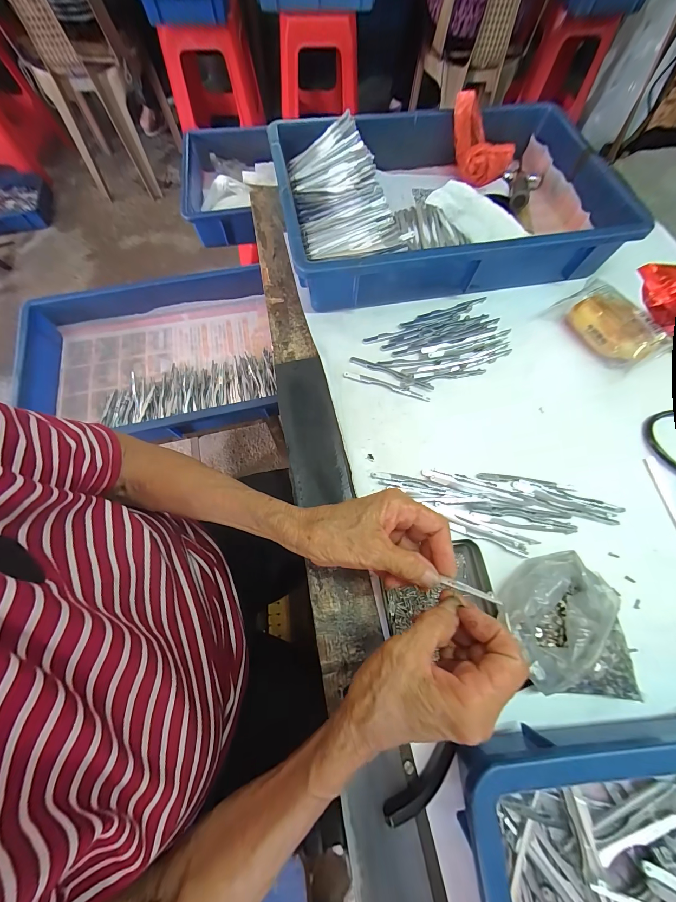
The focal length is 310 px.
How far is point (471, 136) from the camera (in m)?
0.409
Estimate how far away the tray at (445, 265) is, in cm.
40.2
